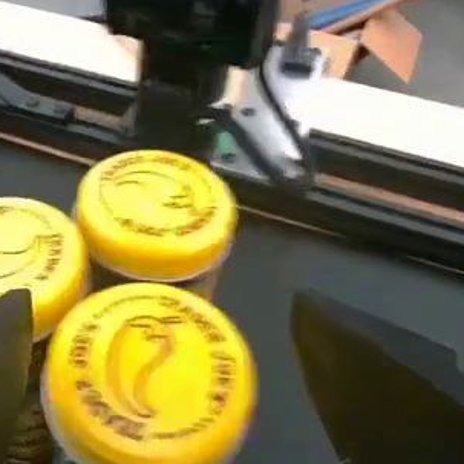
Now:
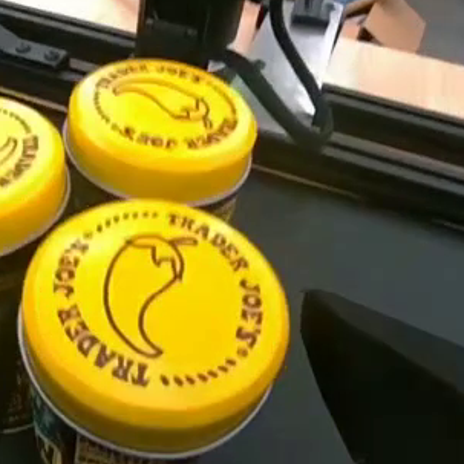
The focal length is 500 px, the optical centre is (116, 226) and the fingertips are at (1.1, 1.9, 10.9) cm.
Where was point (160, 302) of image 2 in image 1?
[152, 372]
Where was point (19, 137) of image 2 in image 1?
[42, 234]
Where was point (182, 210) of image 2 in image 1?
[171, 292]
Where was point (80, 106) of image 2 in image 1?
[87, 197]
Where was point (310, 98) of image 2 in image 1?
[294, 146]
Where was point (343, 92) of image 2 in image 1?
[327, 137]
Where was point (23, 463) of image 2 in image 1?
out of view
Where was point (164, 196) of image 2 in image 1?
[158, 275]
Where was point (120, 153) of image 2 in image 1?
[121, 241]
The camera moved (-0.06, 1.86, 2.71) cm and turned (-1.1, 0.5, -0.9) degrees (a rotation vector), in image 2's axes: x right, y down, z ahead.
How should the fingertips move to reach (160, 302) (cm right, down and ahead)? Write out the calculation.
In image 1: (152, 372)
Lens distortion: small
With the camera's turn undone = (152, 372) rotated by (1.1, -0.5, 0.9) degrees = (145, 362)
Disparity in y = 362 − 302 = 60 px
Pixels from centre = 362 − 226 = 136 px
Depth = (focal length × move down − pixels from centre × move ahead) ÷ disparity = (500 × 1.86 − 136 × 2.71) ÷ 60 = (930 − 368.56) ÷ 60 = 561.44 ÷ 60 = 9.4 cm
Right of the camera = (x − centre x) × depth ÷ focal length = (160 − 116) × 9.4 ÷ 500 = 0.8 cm
Down from the camera = (y − centre y) × depth ÷ focal length = (302 − 226) × 9.4 ÷ 500 = 1.4 cm
Offset = (right, down, depth) − fingertips = (0.8, 1.4, 9.4) − (1.1, 1.9, 10.9) = (-0.3, -0.5, -1.5) cm
If I closed now, would that point be between the fingertips? yes
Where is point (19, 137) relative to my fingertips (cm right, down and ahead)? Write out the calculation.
In image 1: (42, 234)
Lens distortion: small
With the camera's turn undone = (42, 234) rotated by (1.1, -0.5, 0.9) degrees = (38, 223)
Disparity in y = 223 − 137 = 86 px
Pixels from centre = 223 − 226 = -3 px
Depth = (focal length × move down − pixels from centre × move ahead) ÷ disparity = (500 × 1.86 − (-3) × 2.71) ÷ 86 = (930 − (-8.13)) ÷ 86 = 938.13 ÷ 86 = 10.9 cm
Right of the camera = (x − centre x) × depth ÷ focal length = (19 − 116) × 10.9 ÷ 500 = -2.1 cm
Down from the camera = (y − centre y) × depth ÷ focal length = (137 − 226) × 10.9 ÷ 500 = -1.9 cm
Offset = (right, down, depth) − fingertips = (-2.1, -1.9, 10.9) − (1.1, 1.9, 10.9) = (-3.2, -3.8, 0.0) cm
If I closed now, would that point be between the fingertips? no
